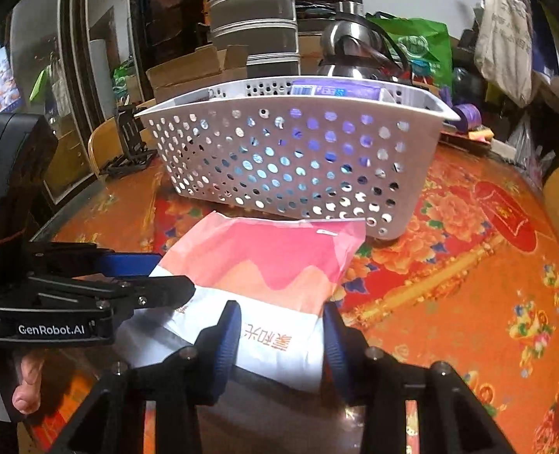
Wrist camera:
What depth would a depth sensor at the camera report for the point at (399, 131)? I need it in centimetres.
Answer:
12.3
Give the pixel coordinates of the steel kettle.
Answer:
(349, 52)
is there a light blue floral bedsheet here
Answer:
No
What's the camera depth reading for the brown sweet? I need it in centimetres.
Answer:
Not found
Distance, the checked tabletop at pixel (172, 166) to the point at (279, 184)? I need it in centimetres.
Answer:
Not in frame
